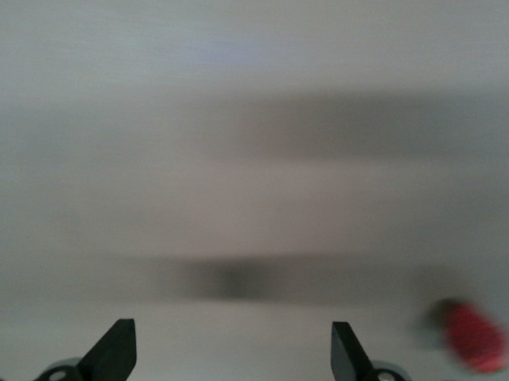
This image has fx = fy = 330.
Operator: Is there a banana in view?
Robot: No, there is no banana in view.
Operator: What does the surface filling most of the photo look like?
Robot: It is a plain, smooth greyish surface with blurry darker bands across it.
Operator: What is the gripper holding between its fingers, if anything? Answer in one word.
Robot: Nothing
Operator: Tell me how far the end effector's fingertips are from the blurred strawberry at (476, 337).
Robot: 13.0 cm
